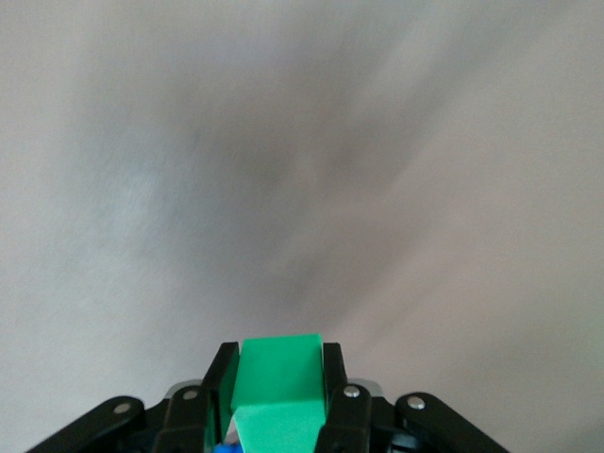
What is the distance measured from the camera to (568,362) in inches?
14.46

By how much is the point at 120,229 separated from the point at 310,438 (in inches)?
7.00

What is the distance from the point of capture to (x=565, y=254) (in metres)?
0.284

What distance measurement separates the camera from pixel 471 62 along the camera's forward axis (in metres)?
0.199

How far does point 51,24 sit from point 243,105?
0.319 feet

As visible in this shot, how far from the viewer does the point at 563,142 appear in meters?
0.230

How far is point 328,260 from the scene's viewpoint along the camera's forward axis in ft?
0.883

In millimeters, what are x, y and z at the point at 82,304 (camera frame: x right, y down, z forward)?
(-168, 58, 275)

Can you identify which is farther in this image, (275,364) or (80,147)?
(80,147)

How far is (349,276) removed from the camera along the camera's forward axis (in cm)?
28.0

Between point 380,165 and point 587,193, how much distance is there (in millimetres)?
153

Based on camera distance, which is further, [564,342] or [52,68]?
[564,342]

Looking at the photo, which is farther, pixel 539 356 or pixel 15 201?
pixel 539 356

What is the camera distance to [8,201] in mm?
223

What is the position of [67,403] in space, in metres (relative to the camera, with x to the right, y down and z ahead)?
(-0.224, 0.166, 0.341)

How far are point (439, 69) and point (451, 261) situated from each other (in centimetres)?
14.4

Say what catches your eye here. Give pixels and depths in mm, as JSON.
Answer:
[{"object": "green cube", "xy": [279, 390], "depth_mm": 141}]

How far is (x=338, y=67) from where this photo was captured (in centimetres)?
19.5
